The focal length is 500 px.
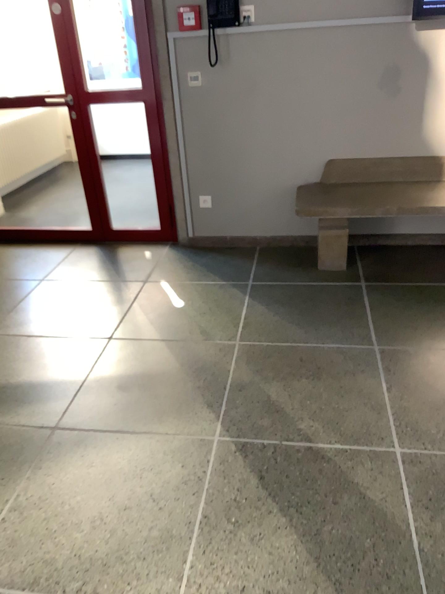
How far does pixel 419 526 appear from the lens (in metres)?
1.60

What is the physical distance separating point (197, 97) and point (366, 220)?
1366mm

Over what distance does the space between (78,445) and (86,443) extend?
3 cm

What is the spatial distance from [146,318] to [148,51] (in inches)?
68.6

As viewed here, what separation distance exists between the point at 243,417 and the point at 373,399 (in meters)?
0.57

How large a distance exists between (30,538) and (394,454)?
131 cm

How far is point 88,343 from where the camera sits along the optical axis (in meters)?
2.66

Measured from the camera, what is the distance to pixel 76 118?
3.52 meters

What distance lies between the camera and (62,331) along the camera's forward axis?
277 cm

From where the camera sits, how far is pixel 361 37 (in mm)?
2971

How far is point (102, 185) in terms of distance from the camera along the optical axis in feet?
12.7

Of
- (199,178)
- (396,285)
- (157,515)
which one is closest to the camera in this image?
(157,515)

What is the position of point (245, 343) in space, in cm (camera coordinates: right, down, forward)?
(11, 25, 256)

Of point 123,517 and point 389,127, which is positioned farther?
point 389,127

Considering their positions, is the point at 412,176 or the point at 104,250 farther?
the point at 104,250

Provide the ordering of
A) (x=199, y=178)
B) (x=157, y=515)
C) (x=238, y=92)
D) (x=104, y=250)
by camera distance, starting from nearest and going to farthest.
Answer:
(x=157, y=515), (x=238, y=92), (x=199, y=178), (x=104, y=250)

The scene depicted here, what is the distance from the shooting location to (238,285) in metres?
3.13

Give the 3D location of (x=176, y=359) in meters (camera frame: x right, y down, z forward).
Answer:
(-0.24, 0.32, 2.49)

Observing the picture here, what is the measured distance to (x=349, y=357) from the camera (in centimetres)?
241

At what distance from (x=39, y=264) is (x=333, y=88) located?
2.35 m

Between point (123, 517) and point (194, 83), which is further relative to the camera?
point (194, 83)

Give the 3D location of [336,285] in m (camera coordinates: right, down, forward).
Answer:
(0.69, -0.06, 3.07)

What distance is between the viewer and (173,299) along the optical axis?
119 inches
